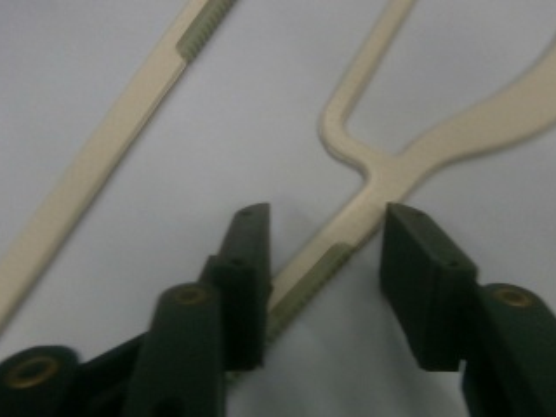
From this vantage point, how far off is the spot at pixel 377,233? [m]
Roughly 0.099 m from the viewpoint.

From this vantage point, how far off is the spot at pixel 490,292? [m]
Roughly 0.068 m from the viewpoint.

From this vantage point, how far off is the spot at pixel 268,25? [m]
Roughly 0.130 m from the viewpoint.

From this vantage point, how far off is the spot at pixel 35,324? [m]
Roughly 0.100 m from the viewpoint.

From this vantage point, how far off is the spot at pixel 23,86? [m]
Roughly 0.130 m from the viewpoint.

